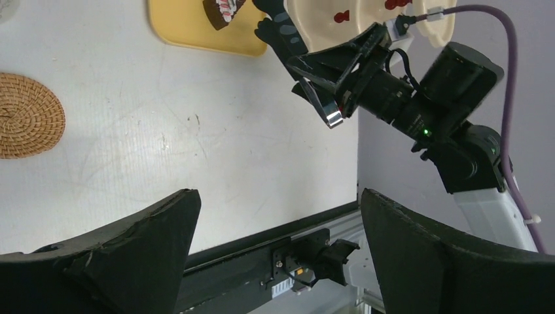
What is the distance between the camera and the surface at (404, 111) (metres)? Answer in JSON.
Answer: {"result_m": 0.354}
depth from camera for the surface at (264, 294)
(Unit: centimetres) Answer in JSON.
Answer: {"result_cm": 61.9}
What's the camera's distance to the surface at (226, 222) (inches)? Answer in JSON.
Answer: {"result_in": 21.2}
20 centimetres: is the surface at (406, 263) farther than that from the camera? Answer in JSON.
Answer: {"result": false}
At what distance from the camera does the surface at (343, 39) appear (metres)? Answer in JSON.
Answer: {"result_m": 0.700}
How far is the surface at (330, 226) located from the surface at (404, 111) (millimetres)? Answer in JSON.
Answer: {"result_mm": 476}
